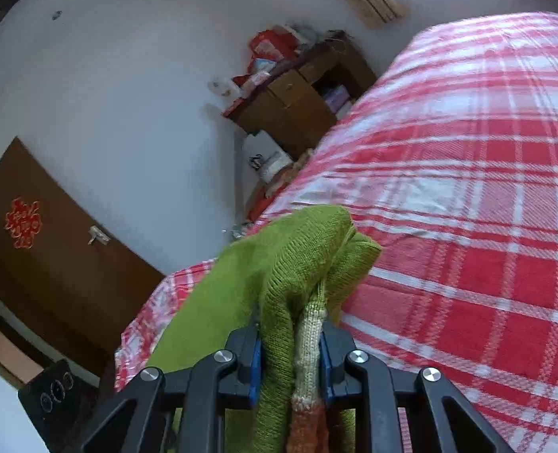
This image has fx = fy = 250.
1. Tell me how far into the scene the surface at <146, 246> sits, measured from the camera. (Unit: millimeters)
about 1489 millimeters
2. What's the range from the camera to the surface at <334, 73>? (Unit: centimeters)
about 163.7 centimeters
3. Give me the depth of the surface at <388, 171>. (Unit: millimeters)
about 225 millimeters
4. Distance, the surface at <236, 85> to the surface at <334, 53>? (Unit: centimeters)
about 78.7 centimeters
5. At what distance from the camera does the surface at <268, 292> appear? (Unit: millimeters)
about 97 millimeters
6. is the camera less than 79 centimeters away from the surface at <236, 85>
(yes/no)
no
